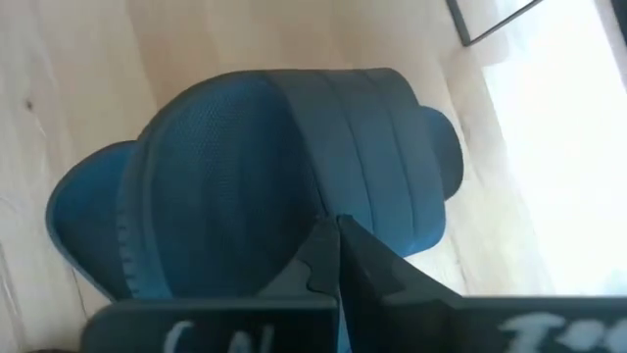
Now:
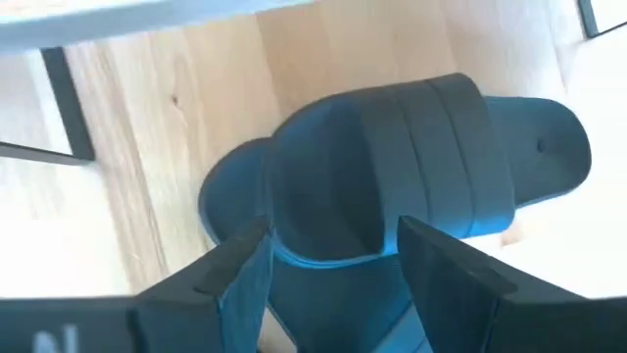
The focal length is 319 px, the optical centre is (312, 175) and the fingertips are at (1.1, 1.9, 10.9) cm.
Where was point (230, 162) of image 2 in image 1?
[93, 164]
